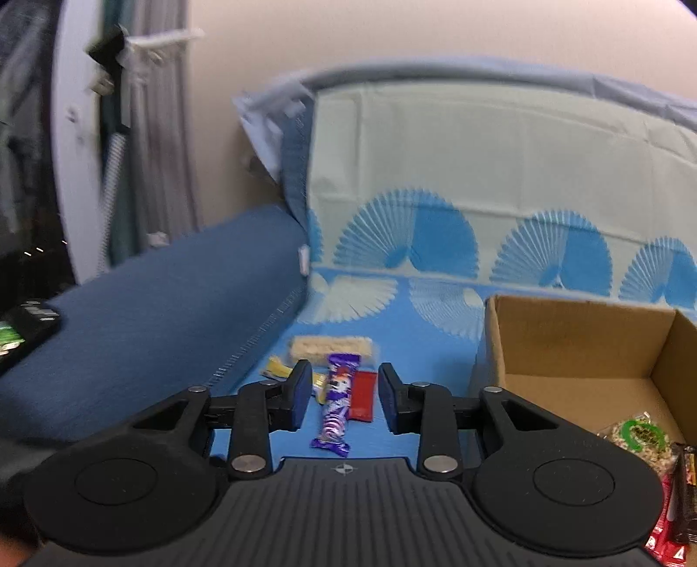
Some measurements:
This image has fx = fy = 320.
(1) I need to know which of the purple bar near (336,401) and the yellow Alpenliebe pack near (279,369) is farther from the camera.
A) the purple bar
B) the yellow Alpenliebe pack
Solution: B
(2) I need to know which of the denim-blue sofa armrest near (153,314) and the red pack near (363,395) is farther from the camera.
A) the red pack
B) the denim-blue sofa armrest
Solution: A
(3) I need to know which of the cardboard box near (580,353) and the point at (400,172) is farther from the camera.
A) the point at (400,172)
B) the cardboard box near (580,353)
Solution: A
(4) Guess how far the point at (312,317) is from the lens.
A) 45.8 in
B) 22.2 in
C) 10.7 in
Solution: B
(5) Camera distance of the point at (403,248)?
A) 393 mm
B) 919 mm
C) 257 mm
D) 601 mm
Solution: D
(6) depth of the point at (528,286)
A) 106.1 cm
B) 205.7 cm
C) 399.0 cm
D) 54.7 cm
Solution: D
